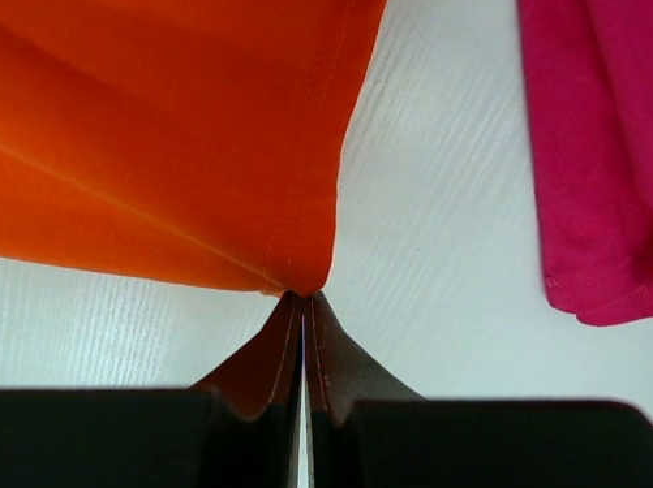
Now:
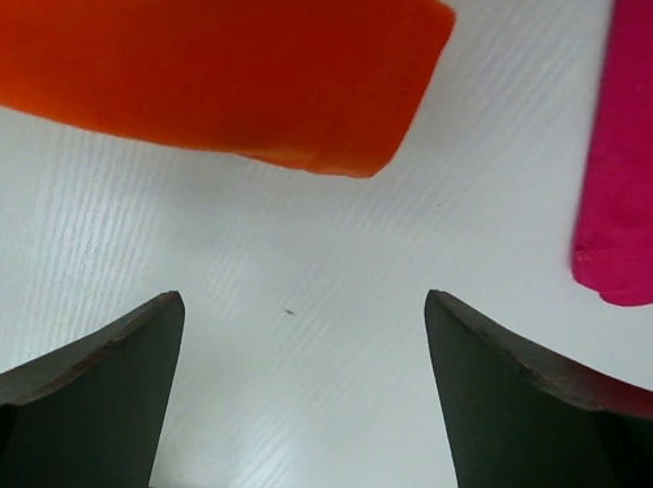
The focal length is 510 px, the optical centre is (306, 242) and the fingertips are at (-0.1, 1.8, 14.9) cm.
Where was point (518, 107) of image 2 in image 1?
[466, 159]
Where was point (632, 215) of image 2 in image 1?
[584, 240]
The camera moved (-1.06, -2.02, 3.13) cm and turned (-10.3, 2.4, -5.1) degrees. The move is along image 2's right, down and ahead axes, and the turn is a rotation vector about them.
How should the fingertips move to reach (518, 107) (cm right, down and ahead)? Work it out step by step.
In image 1: (466, 159)
Lens distortion: small
Corrected for the turn = (466, 159) rotated by (10.3, -2.4, 5.1) degrees = (460, 77)
Disparity in x = 460 − 518 = -58 px
Pixels from centre = 460 − 306 = 154 px
Depth = (focal length × move right − pixels from centre × move ahead) / disparity = (510 × (-1.06) − 154 × 3.13) / (-58) = (-540.6 − 482.02) / (-58) = -1022.62 / (-58) = 17.6 cm
Right of the camera = (x − centre x) × depth / focal length = (518 − 306) × 17.6 / 510 = 7.3 cm
Down from the camera = (y − centre y) × depth / focal length = (107 − 242) × 17.6 / 510 = -4.7 cm
Offset = (right, down, depth) − fingertips = (7.3, -4.7, 17.6) − (-0.1, 1.8, 14.9) = (7.4, -6.5, 2.7) cm
Between the fingers? no
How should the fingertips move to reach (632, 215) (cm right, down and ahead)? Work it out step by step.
In image 1: (584, 240)
Lens distortion: small
Corrected for the turn = (584, 240) rotated by (10.3, -2.4, 5.1) degrees = (563, 172)
Disparity in x = 563 − 632 = -69 px
Pixels from centre = 563 − 306 = 257 px
Depth = (focal length × move right − pixels from centre × move ahead) / disparity = (510 × (-1.06) − 257 × 3.13) / (-69) = (-540.6 − 804.41) / (-69) = -1345.01 / (-69) = 19.5 cm
Right of the camera ≈ 12.7 cm
Down from the camera ≈ -1.0 cm
Offset = (right, down, depth) − fingertips = (12.7, -1.0, 19.5) − (-0.1, 1.8, 14.9) = (12.8, -2.8, 4.6) cm
Between the fingers? no
